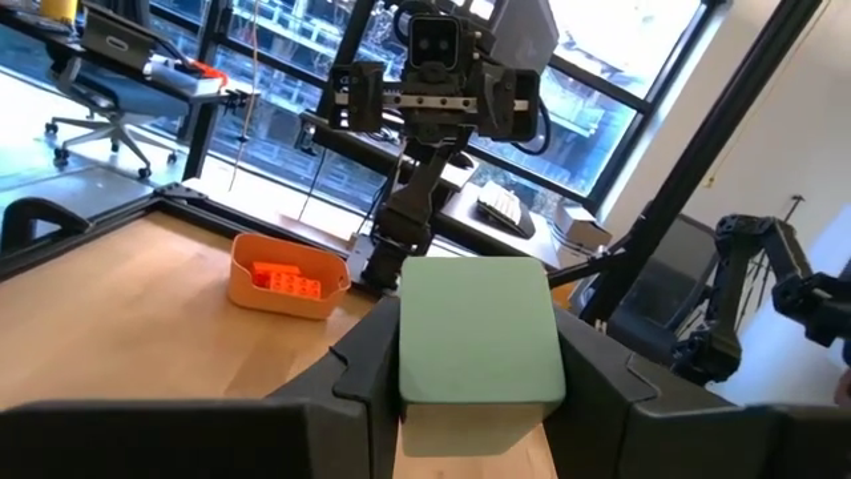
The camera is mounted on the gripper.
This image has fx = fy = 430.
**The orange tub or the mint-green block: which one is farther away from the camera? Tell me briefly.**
The orange tub, it's more distant.

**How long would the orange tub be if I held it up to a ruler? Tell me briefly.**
About 15.5 centimetres, I think.

